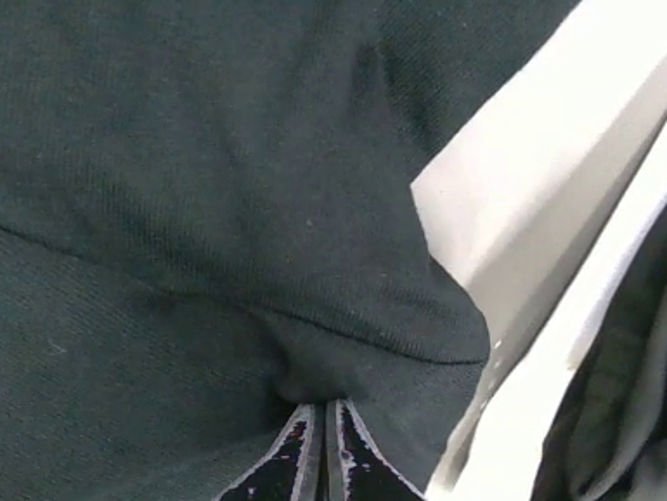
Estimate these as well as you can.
The camera sees point (x=520, y=397) at a depth of 0.172 meters.
The camera sees point (x=522, y=231) at a depth of 0.162 meters.
The camera sees point (x=217, y=477) at a depth of 0.142 meters.
The camera sees point (x=615, y=340) at a depth of 0.147 meters.
The camera sees point (x=359, y=248) at a depth of 0.135 meters.
